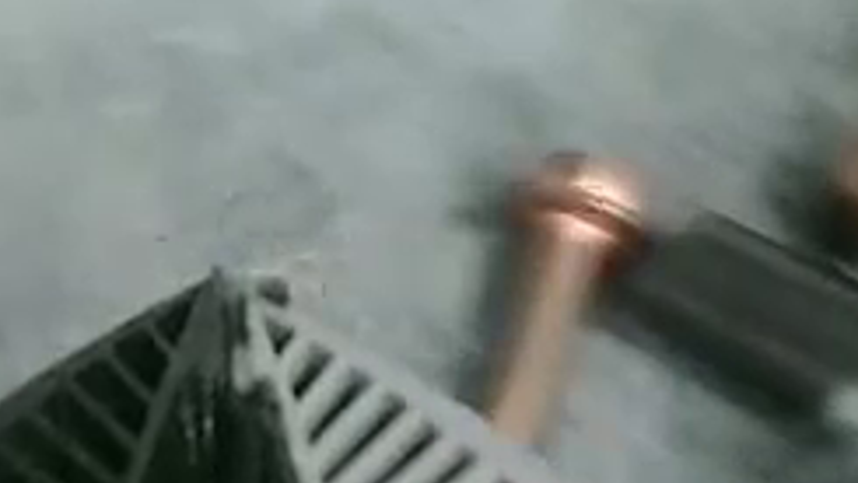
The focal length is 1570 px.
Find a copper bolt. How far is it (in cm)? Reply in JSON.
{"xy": [576, 204], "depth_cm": 20.7}
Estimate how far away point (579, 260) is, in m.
0.205
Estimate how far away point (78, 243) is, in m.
0.231
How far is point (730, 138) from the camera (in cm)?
22.1
